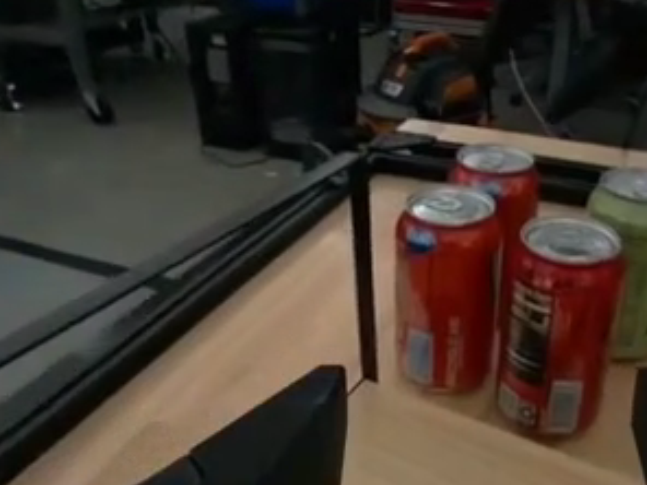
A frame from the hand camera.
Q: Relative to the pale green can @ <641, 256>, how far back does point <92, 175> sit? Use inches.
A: 100.9
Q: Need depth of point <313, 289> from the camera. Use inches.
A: 22.7
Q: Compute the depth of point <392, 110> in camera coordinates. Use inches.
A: 90.0
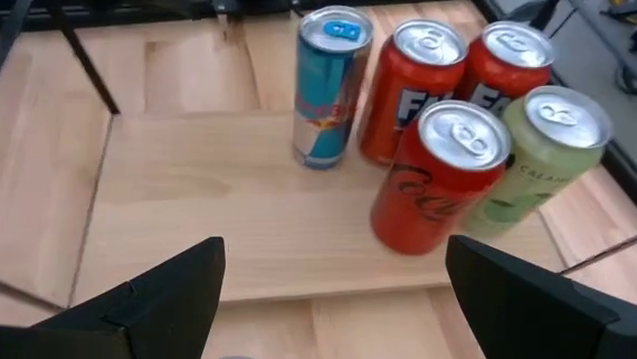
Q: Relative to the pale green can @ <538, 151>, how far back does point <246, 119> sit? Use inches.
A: 5.6
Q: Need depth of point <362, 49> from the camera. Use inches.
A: 9.7
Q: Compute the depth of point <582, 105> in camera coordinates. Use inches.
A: 9.6
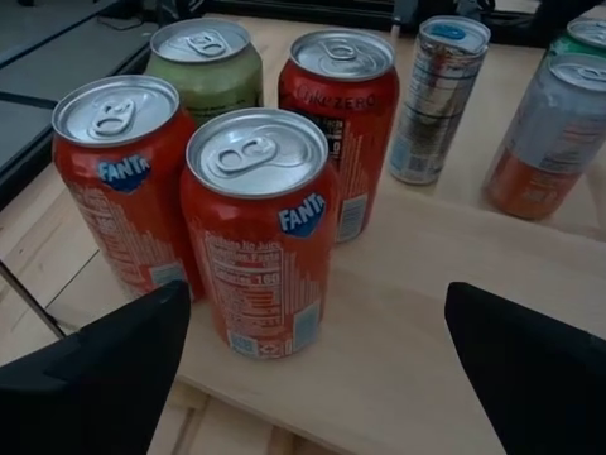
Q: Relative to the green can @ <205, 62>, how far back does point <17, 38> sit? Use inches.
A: 86.8
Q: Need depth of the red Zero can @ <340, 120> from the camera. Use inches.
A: 8.2
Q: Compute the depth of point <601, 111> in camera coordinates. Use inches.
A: 11.3
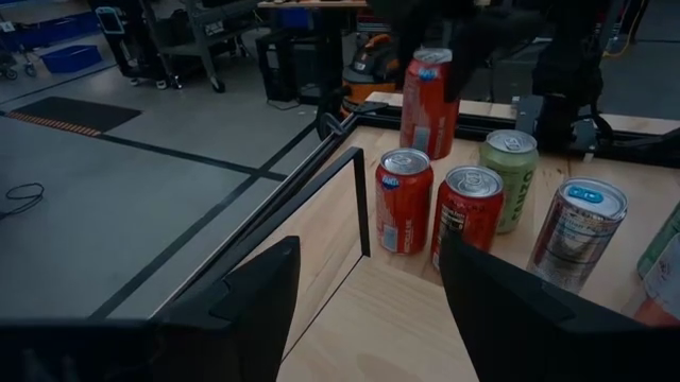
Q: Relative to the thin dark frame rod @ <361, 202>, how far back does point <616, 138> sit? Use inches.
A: 9.4
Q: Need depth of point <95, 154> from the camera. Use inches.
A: 98.6
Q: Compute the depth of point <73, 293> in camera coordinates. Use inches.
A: 58.5
